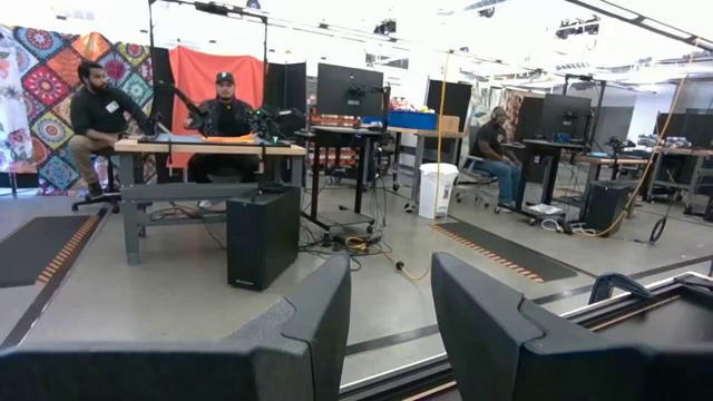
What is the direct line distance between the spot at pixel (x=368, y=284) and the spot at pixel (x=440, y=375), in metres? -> 1.877 metres.
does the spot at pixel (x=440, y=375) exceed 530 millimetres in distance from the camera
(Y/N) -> N.
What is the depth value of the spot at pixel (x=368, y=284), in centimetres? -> 221.4 centimetres.
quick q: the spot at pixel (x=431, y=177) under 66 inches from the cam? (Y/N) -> N.
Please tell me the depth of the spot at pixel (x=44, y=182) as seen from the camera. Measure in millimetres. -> 3238 millimetres.
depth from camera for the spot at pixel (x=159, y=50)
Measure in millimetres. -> 2898 millimetres.
